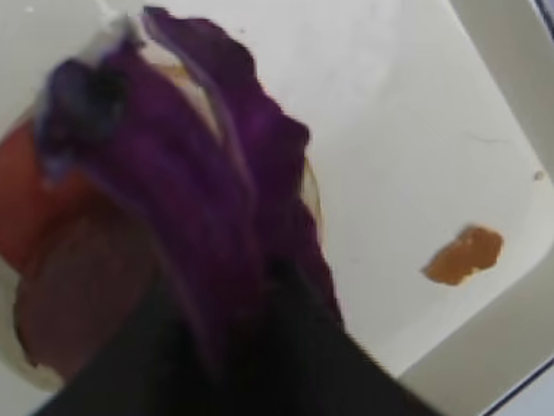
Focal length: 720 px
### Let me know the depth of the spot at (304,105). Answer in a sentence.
The spot at (304,105) appears at a camera distance of 0.200m.

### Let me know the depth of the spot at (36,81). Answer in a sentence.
The spot at (36,81) appears at a camera distance of 0.176m.

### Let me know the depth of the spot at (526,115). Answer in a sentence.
The spot at (526,115) appears at a camera distance of 0.220m.

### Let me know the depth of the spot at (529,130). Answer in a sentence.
The spot at (529,130) appears at a camera distance of 0.223m.

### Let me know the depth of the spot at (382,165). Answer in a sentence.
The spot at (382,165) appears at a camera distance of 0.214m.

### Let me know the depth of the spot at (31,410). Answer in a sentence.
The spot at (31,410) appears at a camera distance of 0.205m.

